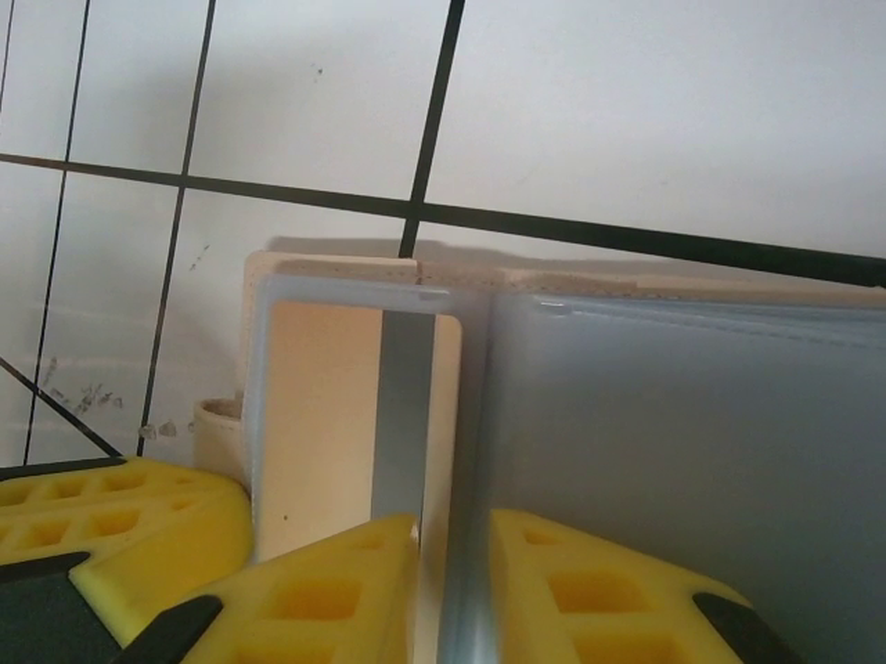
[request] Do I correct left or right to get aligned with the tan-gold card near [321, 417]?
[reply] Left
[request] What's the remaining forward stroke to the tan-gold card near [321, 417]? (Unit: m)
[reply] 0.029m
